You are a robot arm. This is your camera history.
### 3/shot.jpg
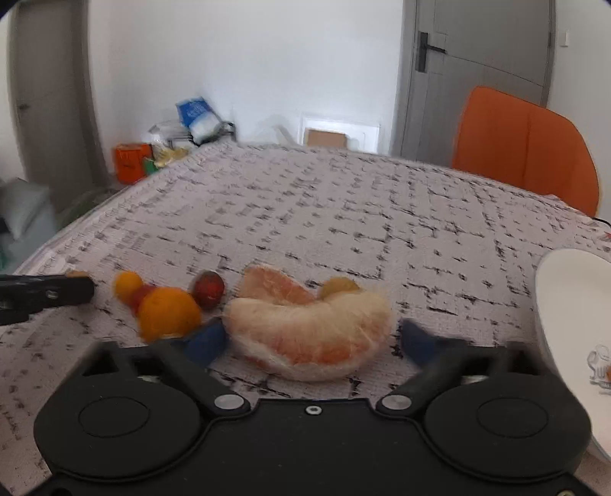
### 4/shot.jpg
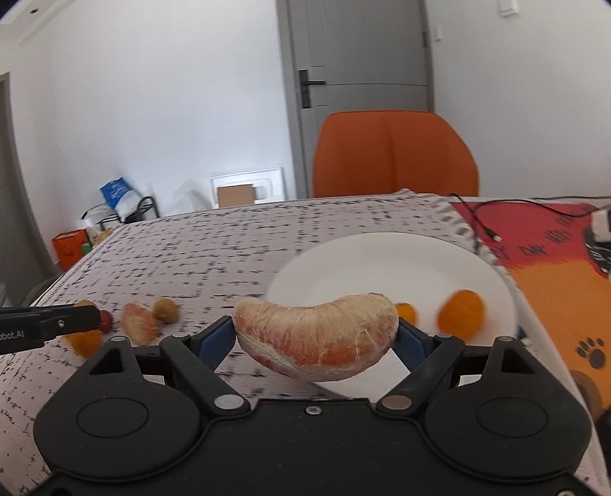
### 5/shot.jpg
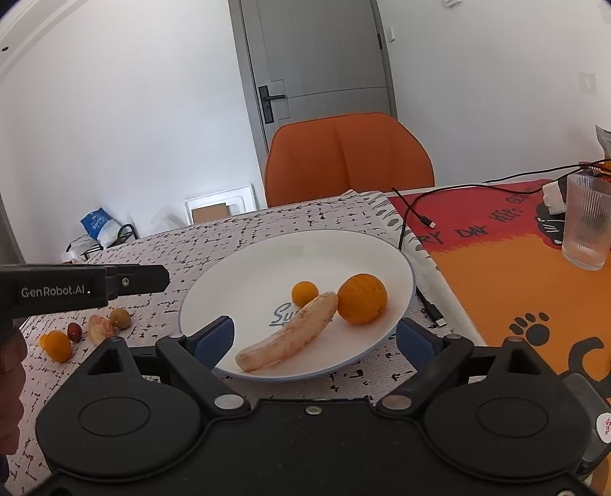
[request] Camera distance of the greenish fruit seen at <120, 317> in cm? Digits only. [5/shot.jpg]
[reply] 26.9
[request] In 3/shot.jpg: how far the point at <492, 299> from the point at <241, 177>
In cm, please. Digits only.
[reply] 29.6
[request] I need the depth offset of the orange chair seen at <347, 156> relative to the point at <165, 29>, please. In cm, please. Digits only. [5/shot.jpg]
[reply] -40.5
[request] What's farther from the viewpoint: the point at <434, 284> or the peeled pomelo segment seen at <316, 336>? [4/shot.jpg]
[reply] point at <434, 284>
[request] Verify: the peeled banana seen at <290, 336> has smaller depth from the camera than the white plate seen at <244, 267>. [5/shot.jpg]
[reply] yes
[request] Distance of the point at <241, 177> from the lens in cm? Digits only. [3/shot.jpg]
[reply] 33.1
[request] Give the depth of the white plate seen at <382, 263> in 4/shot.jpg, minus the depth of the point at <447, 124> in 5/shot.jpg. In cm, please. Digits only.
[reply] -74.6
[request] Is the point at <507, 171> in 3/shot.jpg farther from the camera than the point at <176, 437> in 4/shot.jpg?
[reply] yes
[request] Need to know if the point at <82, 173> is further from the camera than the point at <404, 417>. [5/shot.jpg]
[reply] yes
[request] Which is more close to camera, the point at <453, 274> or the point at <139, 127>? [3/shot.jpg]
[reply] point at <453, 274>
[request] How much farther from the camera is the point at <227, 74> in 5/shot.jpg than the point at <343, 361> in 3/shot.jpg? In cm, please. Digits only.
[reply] 128.3
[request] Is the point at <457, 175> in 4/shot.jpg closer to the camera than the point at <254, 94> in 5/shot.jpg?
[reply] yes
